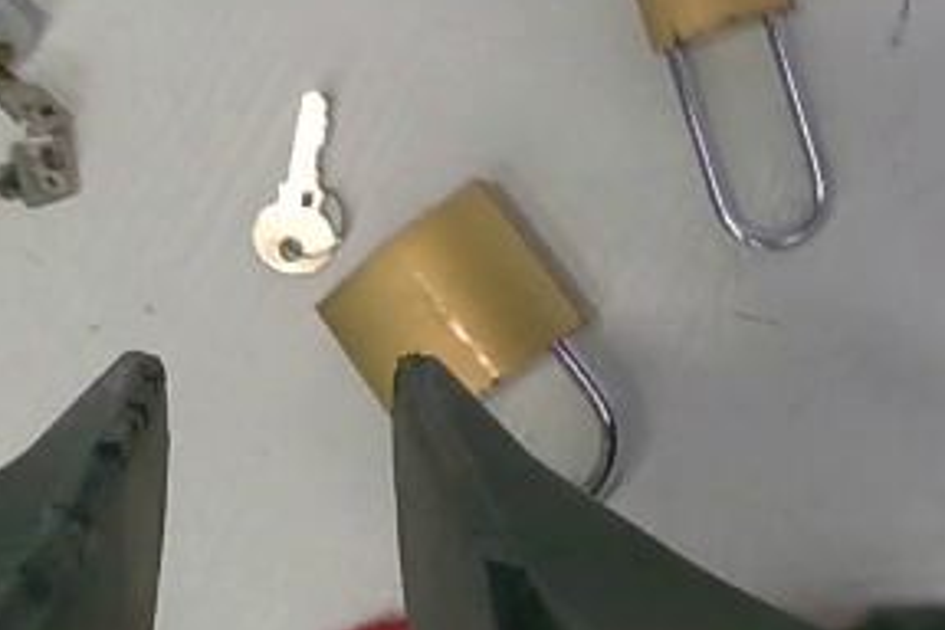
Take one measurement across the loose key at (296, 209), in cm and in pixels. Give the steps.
Real span ≈ 3.8 cm
Edges: (296, 116), (296, 273)
Apparent span = 273 - 116 = 157 px
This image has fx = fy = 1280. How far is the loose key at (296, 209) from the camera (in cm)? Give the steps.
Depth = focal length · real span / apparent span = 1280 · 3.8 / 157 = 31.0 cm
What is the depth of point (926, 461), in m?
0.255
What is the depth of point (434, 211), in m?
0.283
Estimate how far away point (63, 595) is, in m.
0.080
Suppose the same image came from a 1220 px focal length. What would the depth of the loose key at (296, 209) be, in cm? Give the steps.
Depth = focal length · real span / apparent span = 1220 · 3.8 / 157 = 29.5 cm
